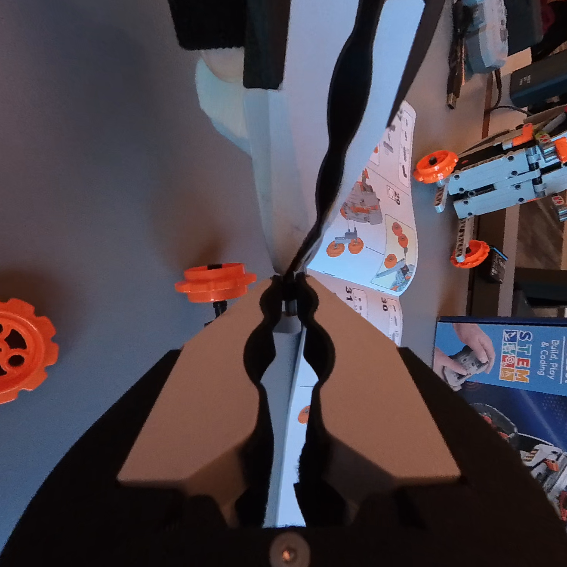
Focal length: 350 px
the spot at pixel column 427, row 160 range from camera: 34.0 cm
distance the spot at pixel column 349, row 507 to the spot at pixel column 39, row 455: 18.6 cm
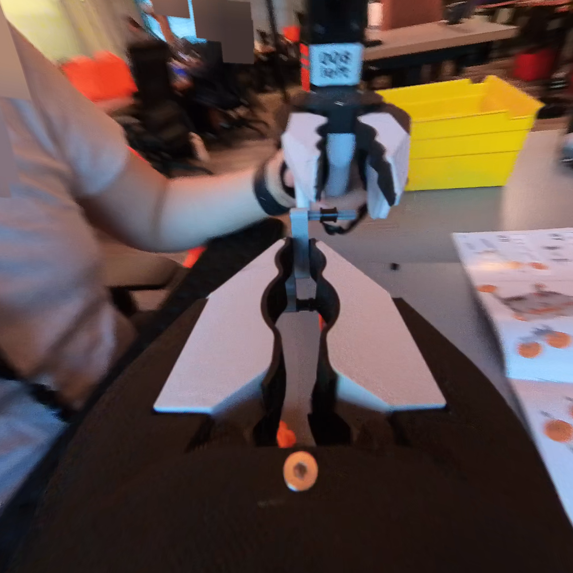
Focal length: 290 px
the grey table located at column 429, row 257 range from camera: 30.5 cm
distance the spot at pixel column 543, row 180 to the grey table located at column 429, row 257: 23.2 cm
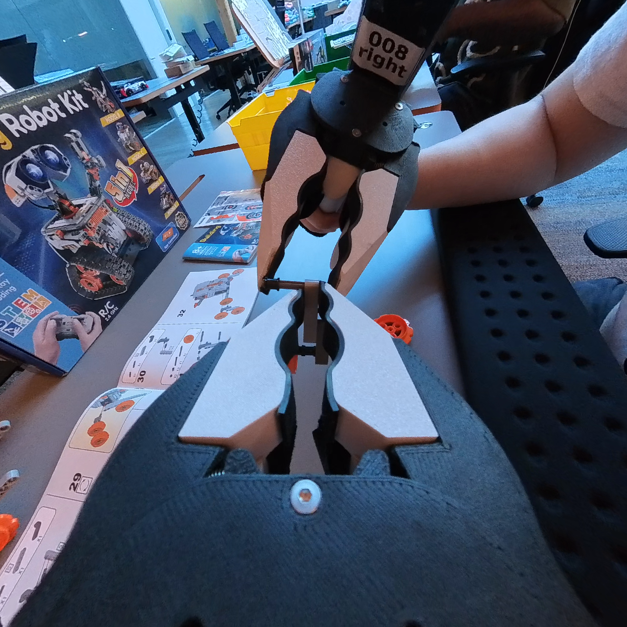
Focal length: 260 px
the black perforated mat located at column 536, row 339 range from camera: 20.0 cm
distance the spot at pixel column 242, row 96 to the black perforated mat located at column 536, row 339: 604.5 cm
